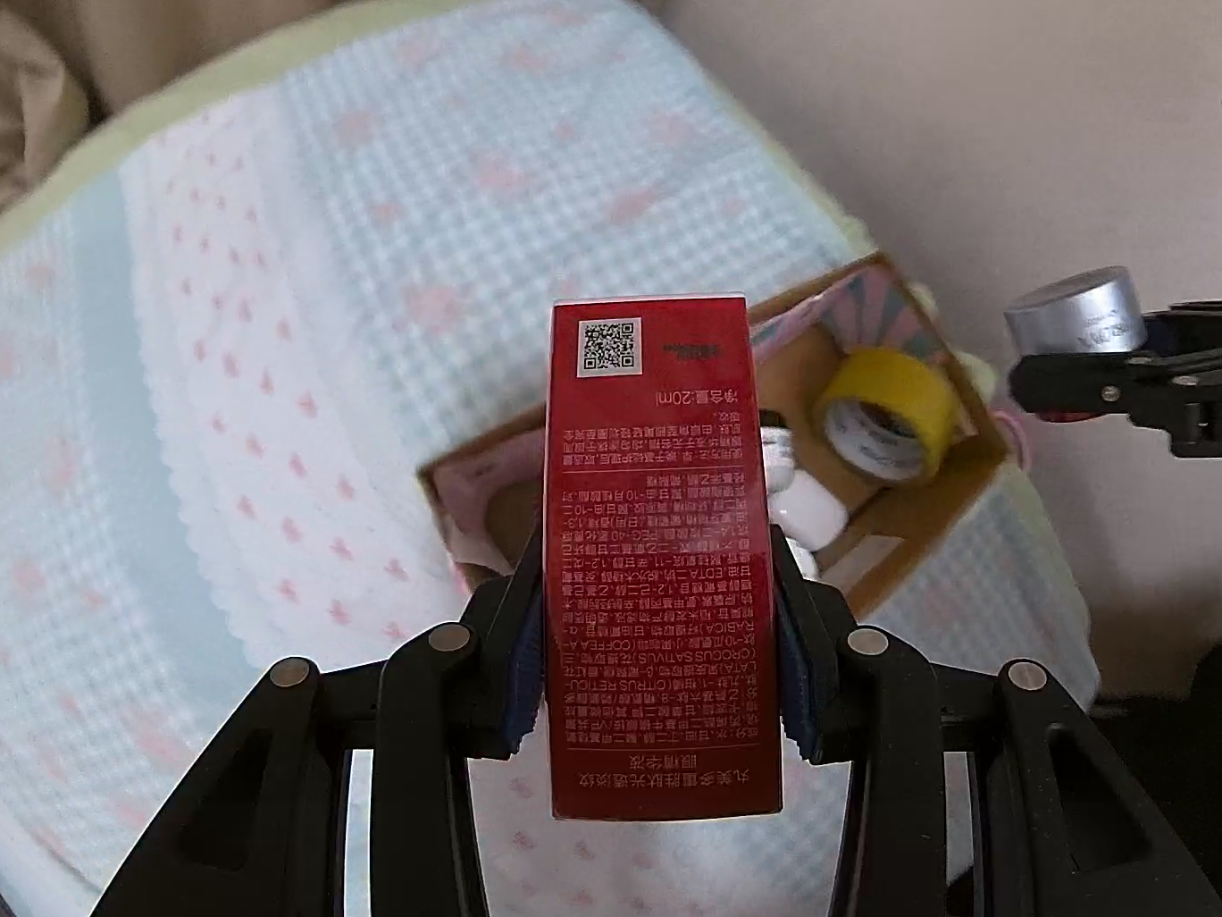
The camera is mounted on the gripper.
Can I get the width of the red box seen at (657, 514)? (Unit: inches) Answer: 1.6 in
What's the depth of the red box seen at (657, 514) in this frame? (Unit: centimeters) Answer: 9.5 cm
